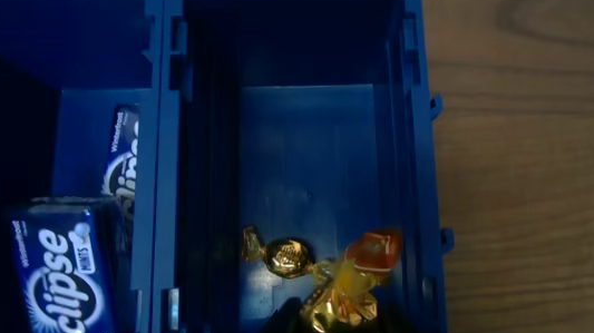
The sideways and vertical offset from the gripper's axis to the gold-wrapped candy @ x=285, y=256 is 34 millimetres left and 51 millimetres down.
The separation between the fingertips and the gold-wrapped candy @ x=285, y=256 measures 100 millimetres.
